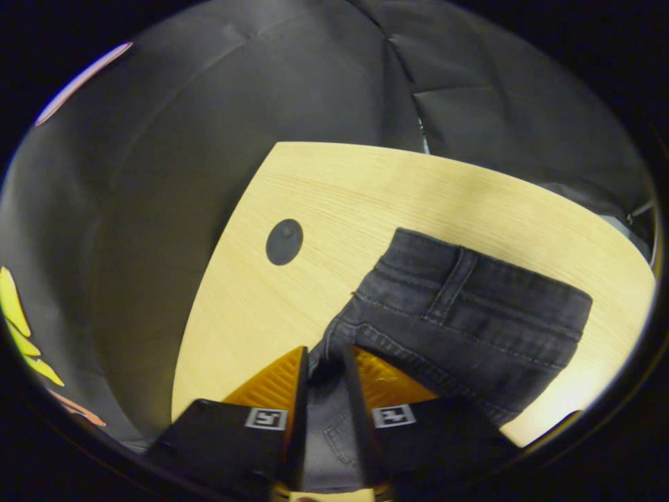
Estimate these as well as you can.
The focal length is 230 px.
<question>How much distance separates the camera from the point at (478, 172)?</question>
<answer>Roughly 15.3cm.</answer>
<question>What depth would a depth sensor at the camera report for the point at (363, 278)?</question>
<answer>Roughly 17.5cm.</answer>
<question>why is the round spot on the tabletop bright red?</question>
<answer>it's not red, it's dark grey or black</answer>
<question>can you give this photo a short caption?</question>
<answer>a robot gripper reaches over a pair of dark jeans on a pale wooden table.</answer>
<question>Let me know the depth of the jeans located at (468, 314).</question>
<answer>Roughly 11.8cm.</answer>
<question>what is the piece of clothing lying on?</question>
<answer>a light wooden table</answer>
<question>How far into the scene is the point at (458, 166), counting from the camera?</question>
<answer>Roughly 16.4cm.</answer>
